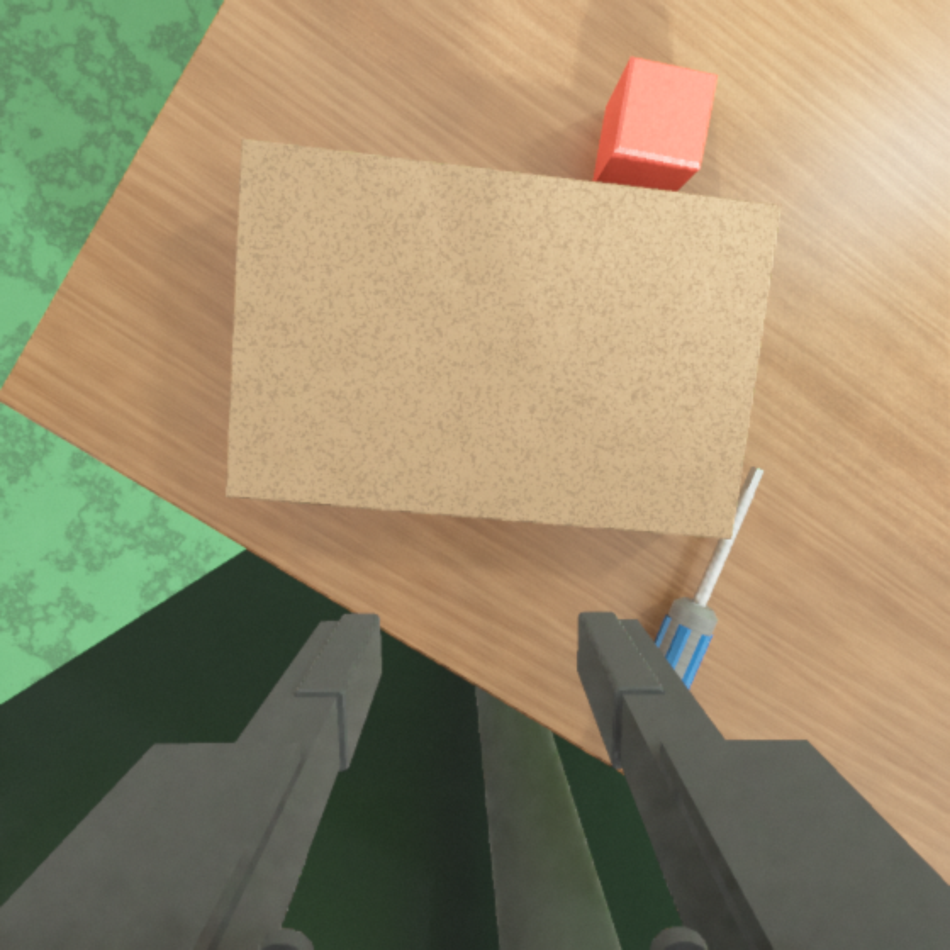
**Question:** Q: how far are the fingertips from the box located at (492, 343), in inches?
**Answer:** 4.0 in.

**Question:** Up or down relative to the camera picture to get the arm pointing at the spot at pixel (723, 682)?
**Answer:** Down.

**Question:** How much reach is still needed along the approach axis to get level with the block located at (655, 126), in inches?
**Answer:** 2.6 in.

**Question:** Give the straight-line distance between the screwdriver and the tool tip. (Unit: inches)
**Answer:** 4.7 in.

